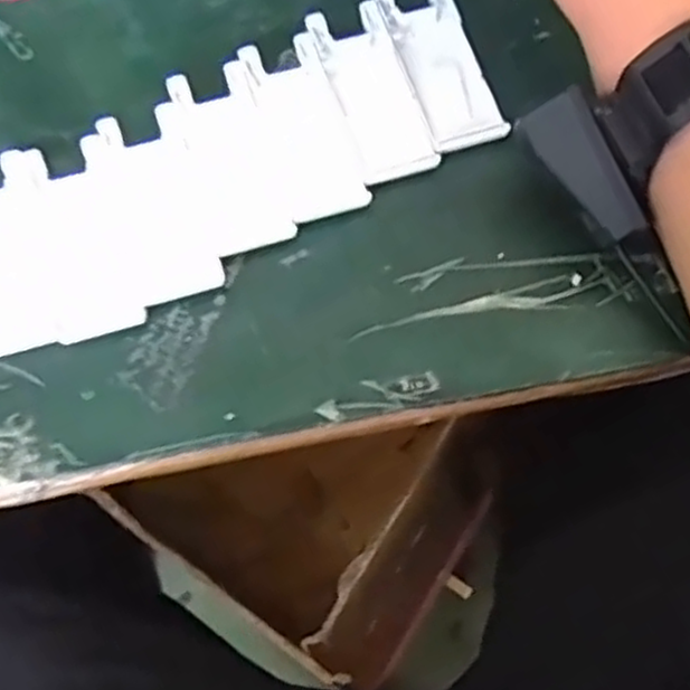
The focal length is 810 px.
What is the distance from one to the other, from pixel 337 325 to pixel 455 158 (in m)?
0.104

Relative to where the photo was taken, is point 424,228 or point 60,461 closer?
point 60,461

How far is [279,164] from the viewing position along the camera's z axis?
0.416 metres

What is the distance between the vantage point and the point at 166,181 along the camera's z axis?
41.6cm

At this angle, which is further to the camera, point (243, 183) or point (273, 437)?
point (243, 183)

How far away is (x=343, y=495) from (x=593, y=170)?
2.167 feet

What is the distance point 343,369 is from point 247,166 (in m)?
0.117

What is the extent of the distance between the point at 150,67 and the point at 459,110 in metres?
0.161

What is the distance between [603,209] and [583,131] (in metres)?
0.034

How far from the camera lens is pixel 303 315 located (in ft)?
1.270

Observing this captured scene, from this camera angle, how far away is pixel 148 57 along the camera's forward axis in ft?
1.475

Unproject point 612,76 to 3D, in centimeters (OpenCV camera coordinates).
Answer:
(11.6, -11.4, 35.4)

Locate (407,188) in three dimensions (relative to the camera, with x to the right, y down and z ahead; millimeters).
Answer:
(32, -76, 409)

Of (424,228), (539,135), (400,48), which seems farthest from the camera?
(400,48)

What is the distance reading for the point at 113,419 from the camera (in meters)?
0.370

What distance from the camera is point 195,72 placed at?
438 mm

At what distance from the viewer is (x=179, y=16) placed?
1.545 ft

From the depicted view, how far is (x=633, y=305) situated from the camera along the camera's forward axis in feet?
1.249

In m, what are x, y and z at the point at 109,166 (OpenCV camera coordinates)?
(-0.114, -0.085, 0.418)

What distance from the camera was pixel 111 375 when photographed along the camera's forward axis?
14.88 inches

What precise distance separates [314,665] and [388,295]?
262 mm

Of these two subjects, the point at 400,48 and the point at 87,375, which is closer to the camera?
the point at 87,375

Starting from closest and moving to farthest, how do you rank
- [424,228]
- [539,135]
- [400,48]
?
[539,135], [424,228], [400,48]
